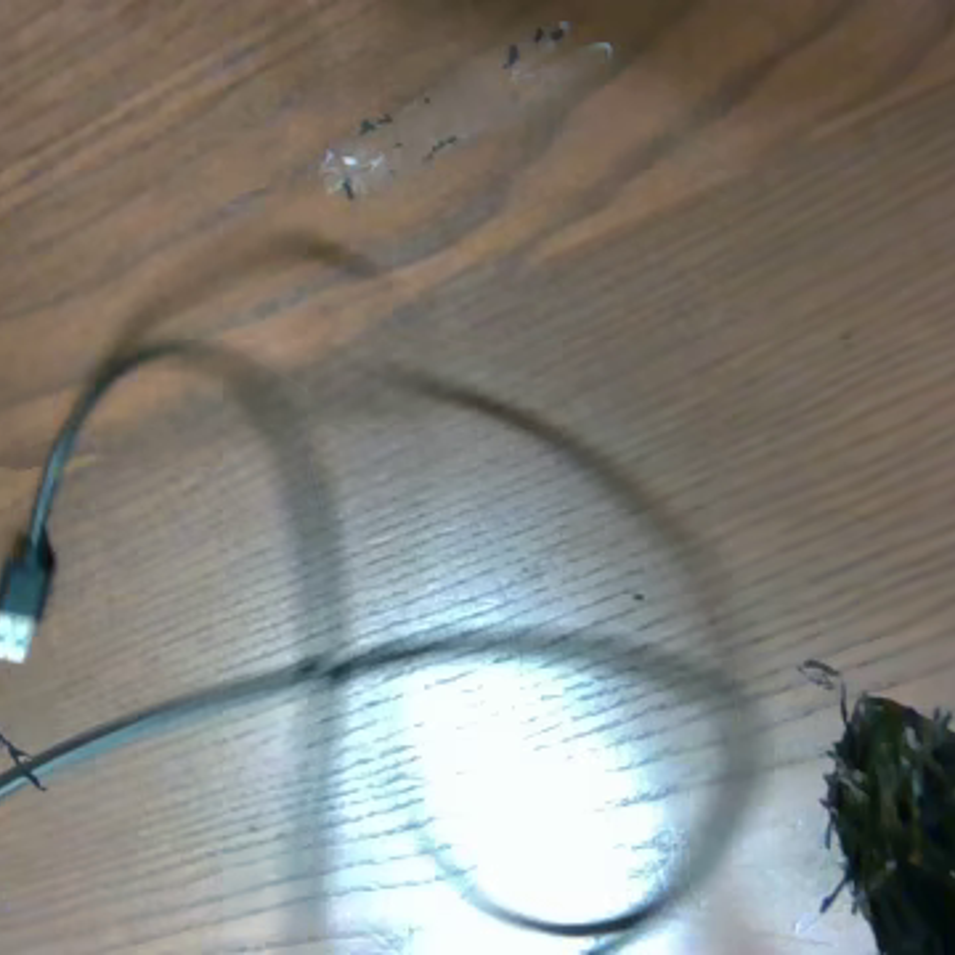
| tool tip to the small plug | 21cm |
